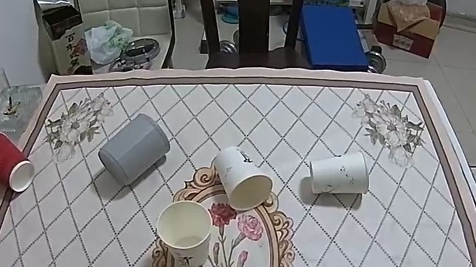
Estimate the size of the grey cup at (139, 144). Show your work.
Physical size: about 11.5 cm
Opposite edges: (109, 172), (159, 127)
Size in pixels = sqrt((159 - 109)^2 + (172 - 127)^2) = 67 px
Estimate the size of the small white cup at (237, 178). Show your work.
Physical size: about 10.8 cm
Opposite edges: (215, 156), (262, 203)
Size in pixels = sqrt((262 - 215)^2 + (203 - 156)^2) = 66 px
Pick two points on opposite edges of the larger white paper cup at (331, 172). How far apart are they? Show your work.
Physical size: about 9.5 cm
Opposite edges: (309, 173), (368, 172)
Size in pixels = sqrt((368 - 309)^2 + (173 - 172)^2) = 59 px
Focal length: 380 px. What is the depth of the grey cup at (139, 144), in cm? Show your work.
Distance = focal length * physical size / size in pixels = 380 * 11.5 / 67 = 65.2 cm
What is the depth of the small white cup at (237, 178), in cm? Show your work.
Distance = focal length * physical size / size in pixels = 380 * 10.8 / 66 = 62.2 cm
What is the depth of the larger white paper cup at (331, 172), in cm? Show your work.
Distance = focal length * physical size / size in pixels = 380 * 9.5 / 59 = 61.2 cm
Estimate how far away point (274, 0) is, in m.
2.283
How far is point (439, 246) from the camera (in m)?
0.578
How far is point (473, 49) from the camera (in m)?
2.381
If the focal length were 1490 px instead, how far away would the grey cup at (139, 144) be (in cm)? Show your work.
Distance = focal length * physical size / size in pixels = 1490 * 11.5 / 67 = 255.7 cm
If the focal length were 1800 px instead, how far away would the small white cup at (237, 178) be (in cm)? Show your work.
Distance = focal length * physical size / size in pixels = 1800 * 10.8 / 66 = 294.5 cm
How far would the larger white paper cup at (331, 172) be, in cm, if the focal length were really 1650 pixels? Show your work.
Distance = focal length * physical size / size in pixels = 1650 * 9.5 / 59 = 265.7 cm
